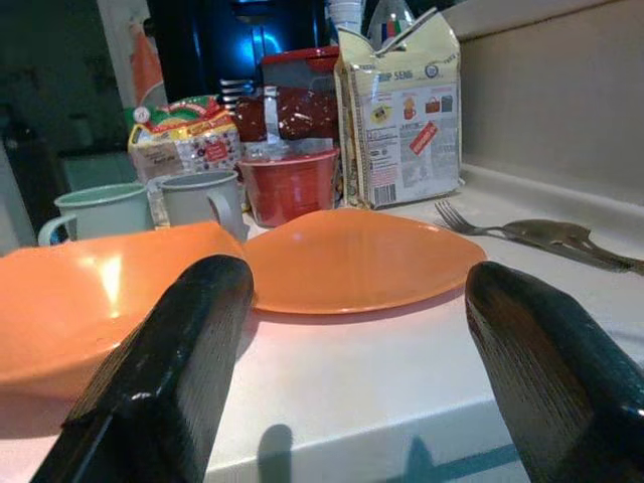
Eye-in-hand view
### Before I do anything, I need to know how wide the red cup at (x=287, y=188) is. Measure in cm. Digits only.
6.9

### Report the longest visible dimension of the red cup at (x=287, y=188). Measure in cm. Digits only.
9.9

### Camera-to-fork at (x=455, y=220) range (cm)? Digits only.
43.8

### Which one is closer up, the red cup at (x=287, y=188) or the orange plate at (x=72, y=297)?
orange plate

